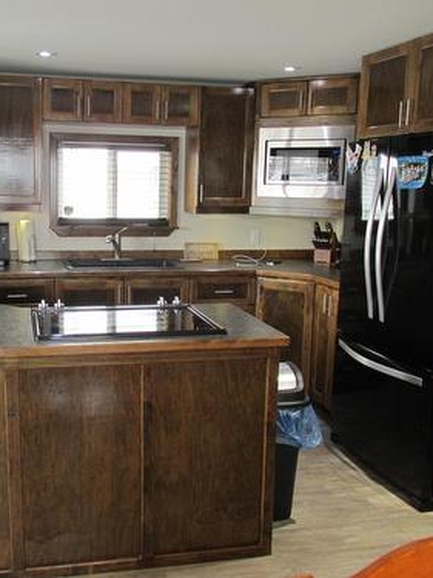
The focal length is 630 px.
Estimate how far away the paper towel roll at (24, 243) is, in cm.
453.5
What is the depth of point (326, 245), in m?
4.785
